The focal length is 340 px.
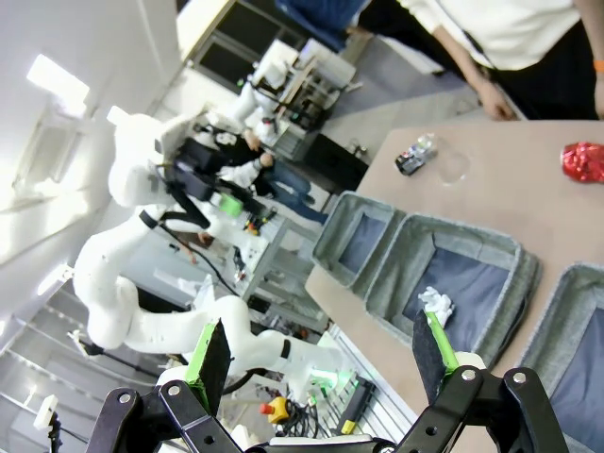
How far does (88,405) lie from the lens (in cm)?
293.0

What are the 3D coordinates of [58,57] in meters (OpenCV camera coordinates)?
(-1.820, -1.336, 1.879)

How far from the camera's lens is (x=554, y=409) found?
0.313 metres

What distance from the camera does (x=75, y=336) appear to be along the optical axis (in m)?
1.794

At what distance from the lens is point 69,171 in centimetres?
319.8

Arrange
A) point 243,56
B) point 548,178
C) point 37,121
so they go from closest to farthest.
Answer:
point 548,178 → point 37,121 → point 243,56

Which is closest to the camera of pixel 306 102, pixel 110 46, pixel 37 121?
pixel 37 121

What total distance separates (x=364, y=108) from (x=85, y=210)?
414.1 cm

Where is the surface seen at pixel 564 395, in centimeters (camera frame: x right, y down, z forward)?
(33.3, 20.3, 31.0)

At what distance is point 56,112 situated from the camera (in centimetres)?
228.1

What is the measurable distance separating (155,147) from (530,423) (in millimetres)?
591

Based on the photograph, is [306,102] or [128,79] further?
[306,102]

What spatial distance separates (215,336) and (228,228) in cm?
204.5

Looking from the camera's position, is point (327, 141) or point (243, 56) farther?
point (243, 56)

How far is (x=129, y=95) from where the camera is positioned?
160.22 inches

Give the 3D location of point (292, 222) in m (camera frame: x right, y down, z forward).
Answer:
(-0.060, -0.082, 2.181)

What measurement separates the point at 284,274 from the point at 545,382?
6.909 feet

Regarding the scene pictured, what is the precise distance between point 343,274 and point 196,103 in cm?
609.0

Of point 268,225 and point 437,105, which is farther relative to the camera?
point 437,105

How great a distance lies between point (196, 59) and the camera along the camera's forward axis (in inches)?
234.34

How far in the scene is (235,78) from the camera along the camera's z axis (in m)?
6.201

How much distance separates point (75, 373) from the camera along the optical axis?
3.127 meters

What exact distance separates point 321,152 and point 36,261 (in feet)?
11.032
